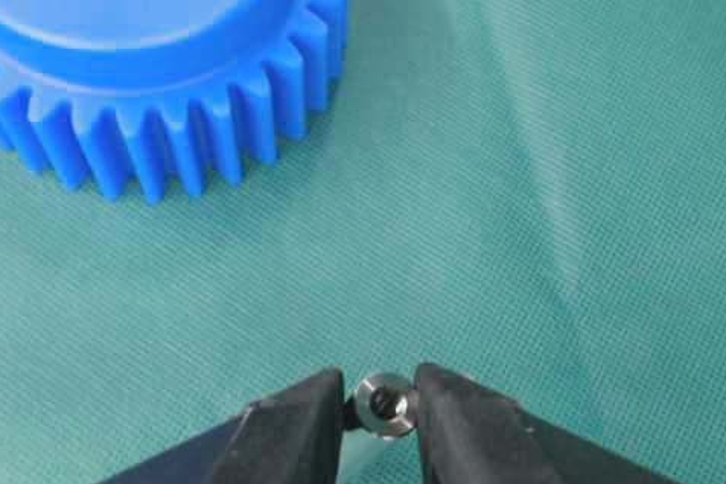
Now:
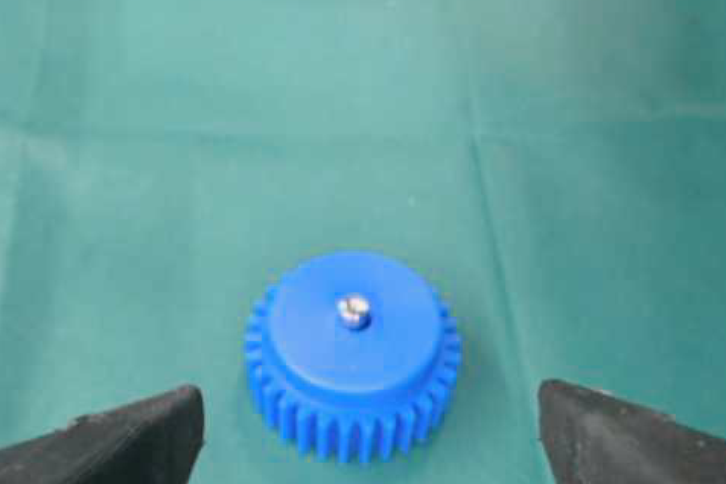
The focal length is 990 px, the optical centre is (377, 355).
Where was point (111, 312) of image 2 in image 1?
out of view
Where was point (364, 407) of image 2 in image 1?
[161, 80]
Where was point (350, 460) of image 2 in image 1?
[167, 190]
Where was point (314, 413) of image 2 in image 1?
[63, 104]
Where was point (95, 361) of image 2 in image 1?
out of view
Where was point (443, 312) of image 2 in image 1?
out of view
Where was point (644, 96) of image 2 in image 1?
out of view
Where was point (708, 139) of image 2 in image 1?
out of view
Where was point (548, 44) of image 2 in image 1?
out of view
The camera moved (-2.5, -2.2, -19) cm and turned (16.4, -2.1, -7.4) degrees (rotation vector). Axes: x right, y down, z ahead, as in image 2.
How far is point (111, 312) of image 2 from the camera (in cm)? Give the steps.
Same point in image 1: out of view, so can't triangulate
Depth ≈ 43.8 cm
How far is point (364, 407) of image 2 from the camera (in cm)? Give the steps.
Same point in image 1: (161, 80)
Lens distortion: small
Without the rotation = (161, 80) rotated by (-16.4, 2.1, 7.4) degrees = (224, 348)
Disparity in x = 224 - 364 = -140 px
Pixels from centre = 224 - 377 = -153 px
Depth = (focal length · move right - pixels from centre · move ahead) / disparity = (990 · (-2.5) - (-153) · (-19)) / (-140) = (-2475 - 2907) / (-140) = -5382 / (-140) = 38.4 cm
